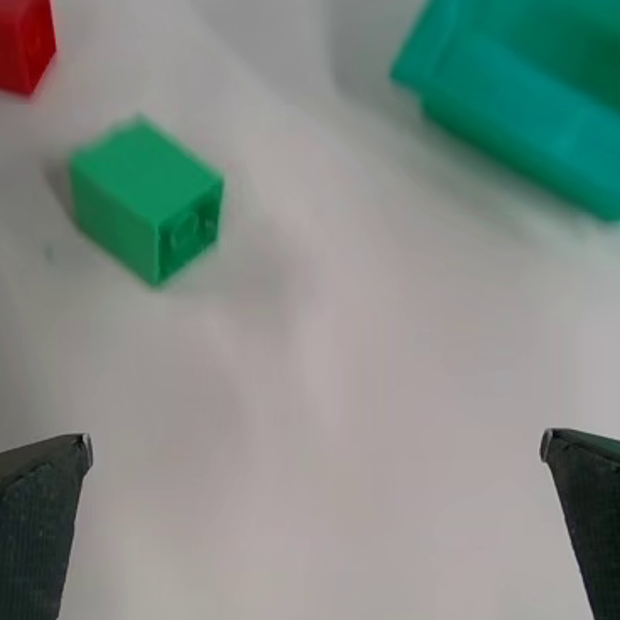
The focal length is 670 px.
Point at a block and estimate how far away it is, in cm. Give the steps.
Pixel: (149, 199)
Endpoints: (81, 148), (208, 248)
Apparent size = √((208 - 81)² + (248 - 148)²) = 162 px
True size ≈ 5.0 cm
Distance from the camera = focal length × true size / apparent size = 670 × 5.0 / 162 = 20.7 cm
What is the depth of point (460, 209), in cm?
26.7
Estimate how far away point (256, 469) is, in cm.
19.8
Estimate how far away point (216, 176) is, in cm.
21.0
